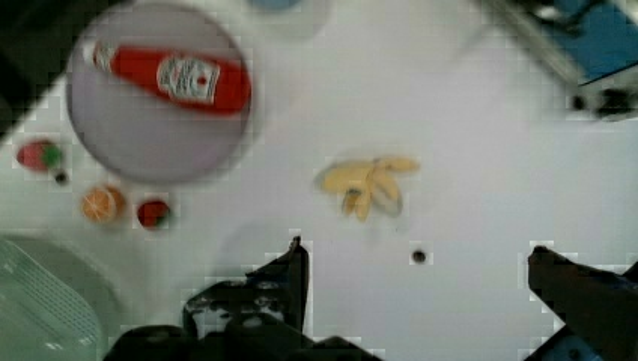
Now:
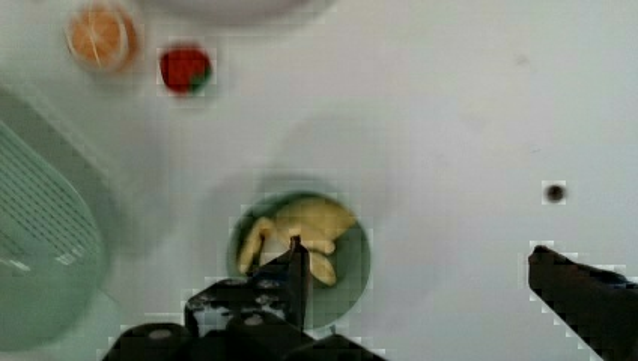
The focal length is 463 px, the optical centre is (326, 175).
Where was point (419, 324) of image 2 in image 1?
[487, 182]
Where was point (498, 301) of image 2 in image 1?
[537, 159]
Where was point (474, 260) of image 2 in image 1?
[519, 134]
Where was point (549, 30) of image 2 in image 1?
out of view
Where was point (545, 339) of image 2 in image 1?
[569, 179]
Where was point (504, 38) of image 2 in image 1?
out of view
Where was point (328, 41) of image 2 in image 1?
out of view
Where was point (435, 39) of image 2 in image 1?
out of view
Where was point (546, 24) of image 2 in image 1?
out of view
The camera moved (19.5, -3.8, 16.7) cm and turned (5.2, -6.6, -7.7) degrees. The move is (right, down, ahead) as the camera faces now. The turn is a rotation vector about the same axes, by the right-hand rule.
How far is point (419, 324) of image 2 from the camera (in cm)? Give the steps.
Match in image 1: (487, 182)
Lens distortion: small
Without the rotation = (487, 182) rotated by (-5.2, 6.6, 7.7) degrees = (546, 252)
Disparity in x = 546 − 419 = 127 px
Pixels from centre = 546 − 326 = 220 px
Depth = (focal length × move right − pixels from centre × move ahead) / disparity = (463 × 19.5 − 220 × 16.7) / 127 = (9028.5 − 3674) / 127 = 5354.5 / 127 = 42.2 cm
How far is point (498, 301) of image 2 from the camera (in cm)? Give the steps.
Match in image 1: (537, 159)
Lens distortion: small
Without the rotation = (537, 159) rotated by (-5.2, 6.6, 7.7) degrees = (604, 235)
Disparity in x = 604 − 498 = 106 px
Pixels from centre = 604 − 326 = 278 px
Depth = (focal length × move right − pixels from centre × move ahead) / disparity = (463 × 19.5 − 278 × 16.7) / 106 = (9028.5 − 4642.6) / 106 = 4385.9 / 106 = 41.4 cm
